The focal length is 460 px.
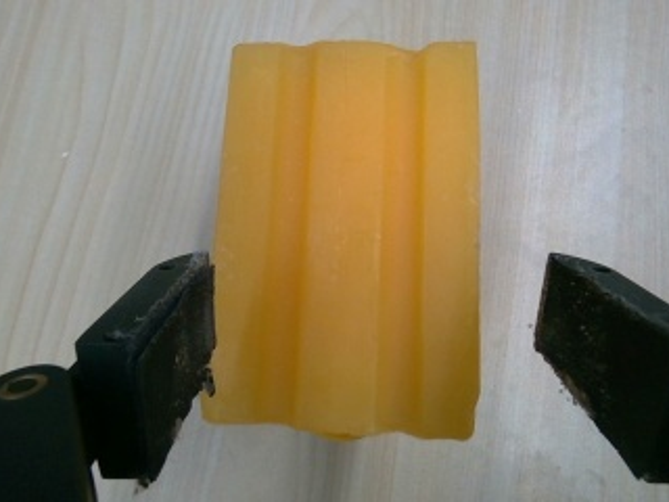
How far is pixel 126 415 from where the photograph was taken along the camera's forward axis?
6.6 cm

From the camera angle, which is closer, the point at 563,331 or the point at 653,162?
the point at 563,331

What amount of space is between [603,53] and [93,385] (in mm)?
246

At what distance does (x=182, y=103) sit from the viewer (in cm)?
22.6

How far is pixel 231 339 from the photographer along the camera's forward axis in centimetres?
11.9

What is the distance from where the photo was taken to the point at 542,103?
210 mm

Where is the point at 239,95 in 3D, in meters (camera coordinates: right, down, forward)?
(-0.028, -0.045, 0.131)

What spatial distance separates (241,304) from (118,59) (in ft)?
0.595

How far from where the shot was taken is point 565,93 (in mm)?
210

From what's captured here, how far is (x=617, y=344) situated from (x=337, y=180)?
7.5 centimetres

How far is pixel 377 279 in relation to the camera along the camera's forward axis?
0.385 feet

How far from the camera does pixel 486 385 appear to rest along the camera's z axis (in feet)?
0.632

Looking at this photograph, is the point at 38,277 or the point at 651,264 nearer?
the point at 651,264

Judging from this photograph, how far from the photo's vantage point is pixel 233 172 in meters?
0.127

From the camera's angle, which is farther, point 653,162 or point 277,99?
point 653,162

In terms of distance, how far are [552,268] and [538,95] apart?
0.150 metres

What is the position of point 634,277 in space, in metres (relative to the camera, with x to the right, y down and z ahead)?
(0.130, 0.011, 0.194)
